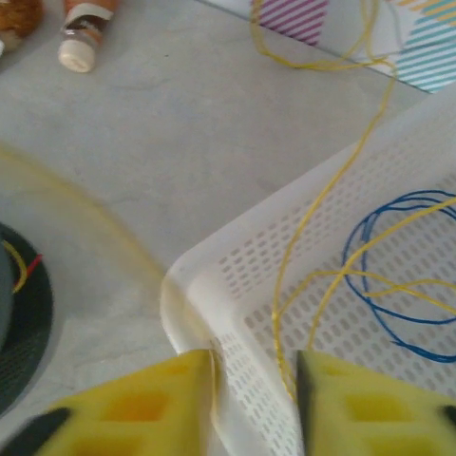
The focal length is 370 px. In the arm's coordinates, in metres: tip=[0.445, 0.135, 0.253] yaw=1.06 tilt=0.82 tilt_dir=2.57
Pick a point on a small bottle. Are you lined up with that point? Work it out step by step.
Small bottle: pixel (88, 16)
Where the gripper would land, going straight down: (238, 371)
Error right in the image ≈ -0.158 m
Error up in the image ≈ 0.348 m
Image right, in the arm's axes = (cos(yaw), sin(yaw)) = (cos(1.06), sin(1.06)) = (0.489, 0.872)
Image up, in the arm's axes = (-sin(yaw), cos(yaw)) = (-0.872, 0.489)
Move = error right × image right + error up × image up = -0.158 × (0.489, 0.872) + 0.348 × (-0.872, 0.489) = (-0.381, 0.032) m
New position = tip + move = (0.445, 0.135) + (-0.381, 0.032) = (0.064, 0.167) m
Distance to move = √((-0.381)² + 0.032²) = 0.382 m
Lined up (within 0.02 m)? 0.382 ≥ 0.02, so no
